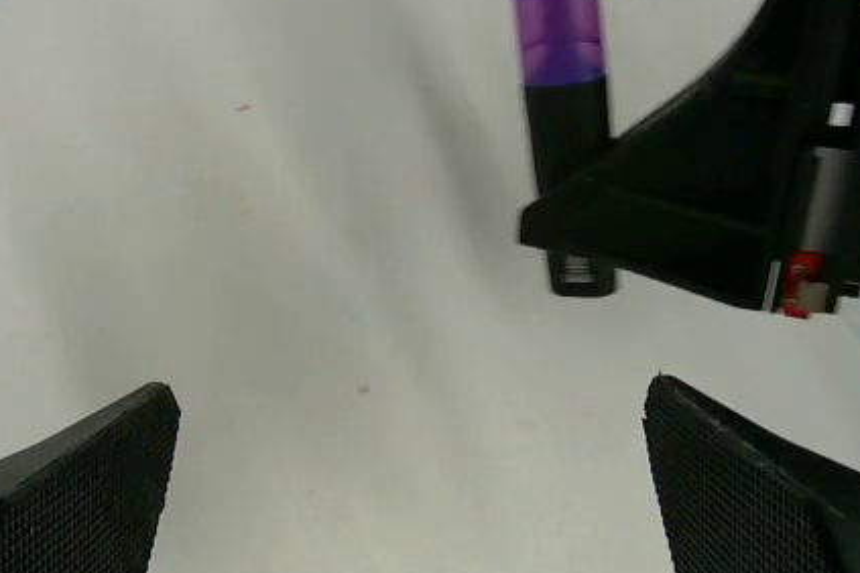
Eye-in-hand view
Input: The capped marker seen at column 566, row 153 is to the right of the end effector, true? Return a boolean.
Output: true
